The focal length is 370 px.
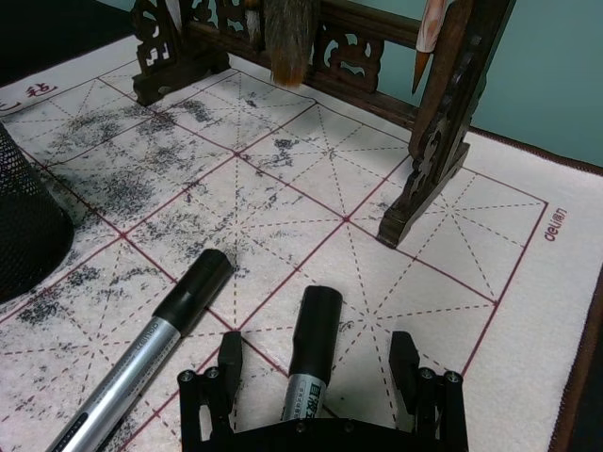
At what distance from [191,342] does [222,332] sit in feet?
0.052

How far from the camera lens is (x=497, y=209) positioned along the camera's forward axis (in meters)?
0.247

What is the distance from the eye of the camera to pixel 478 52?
170 millimetres

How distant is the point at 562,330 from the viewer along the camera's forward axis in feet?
0.623

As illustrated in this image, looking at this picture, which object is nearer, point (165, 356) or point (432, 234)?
point (165, 356)

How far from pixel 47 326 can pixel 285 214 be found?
0.145 m

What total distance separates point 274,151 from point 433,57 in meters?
0.135

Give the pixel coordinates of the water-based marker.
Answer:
(315,320)

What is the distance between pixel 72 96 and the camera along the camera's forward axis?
1.120 feet

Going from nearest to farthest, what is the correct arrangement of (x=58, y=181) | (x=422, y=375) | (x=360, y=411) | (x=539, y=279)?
1. (x=422, y=375)
2. (x=360, y=411)
3. (x=539, y=279)
4. (x=58, y=181)

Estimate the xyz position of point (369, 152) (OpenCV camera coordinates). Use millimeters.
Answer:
(55, -58, 288)

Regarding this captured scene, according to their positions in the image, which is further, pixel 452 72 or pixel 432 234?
pixel 432 234

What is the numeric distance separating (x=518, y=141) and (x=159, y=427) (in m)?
0.313

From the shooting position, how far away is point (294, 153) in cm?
28.6

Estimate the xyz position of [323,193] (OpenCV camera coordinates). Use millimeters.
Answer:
(17, -23, 257)

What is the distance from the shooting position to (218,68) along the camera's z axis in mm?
368

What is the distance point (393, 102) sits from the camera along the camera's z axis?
0.225m

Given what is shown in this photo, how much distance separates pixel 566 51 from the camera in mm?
250
